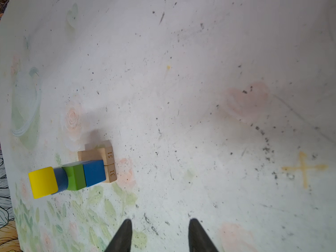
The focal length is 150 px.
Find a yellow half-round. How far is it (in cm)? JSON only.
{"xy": [43, 182], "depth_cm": 17.4}
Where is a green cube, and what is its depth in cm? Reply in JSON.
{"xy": [75, 176], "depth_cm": 19.1}
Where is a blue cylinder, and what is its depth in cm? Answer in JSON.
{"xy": [61, 178], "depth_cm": 19.1}
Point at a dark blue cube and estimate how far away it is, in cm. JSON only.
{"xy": [94, 172], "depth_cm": 21.2}
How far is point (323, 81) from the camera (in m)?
0.106
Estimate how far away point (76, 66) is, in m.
0.258
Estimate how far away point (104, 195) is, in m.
0.257
